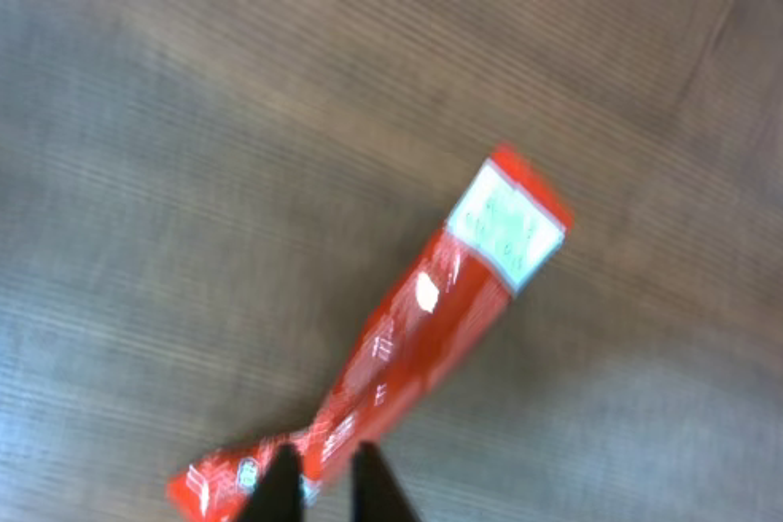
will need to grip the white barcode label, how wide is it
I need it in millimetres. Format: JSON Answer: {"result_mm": 32}
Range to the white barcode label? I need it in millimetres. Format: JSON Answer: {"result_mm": 156}
